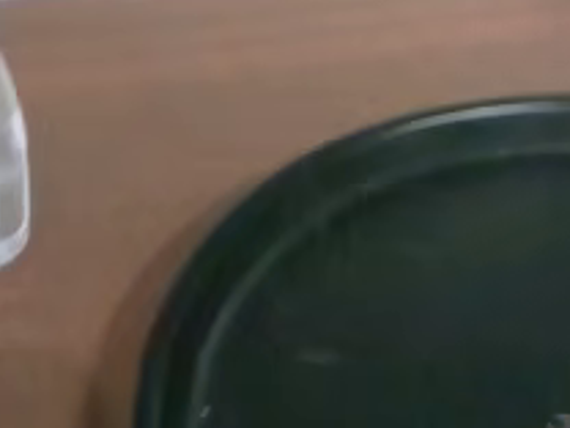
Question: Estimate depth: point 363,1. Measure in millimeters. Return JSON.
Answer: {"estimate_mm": 567}

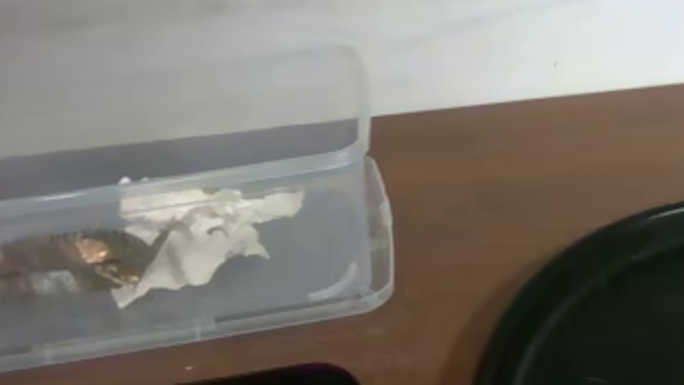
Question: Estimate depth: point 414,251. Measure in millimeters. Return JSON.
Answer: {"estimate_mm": 419}

